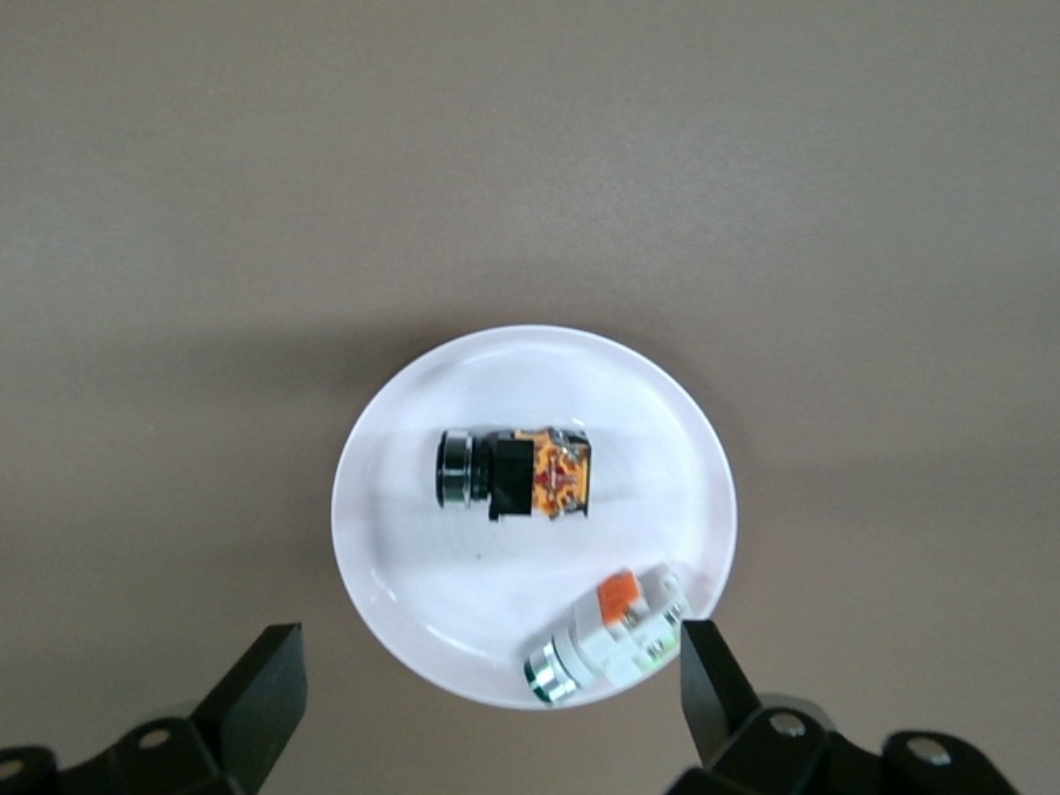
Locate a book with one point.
book not visible

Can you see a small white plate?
yes

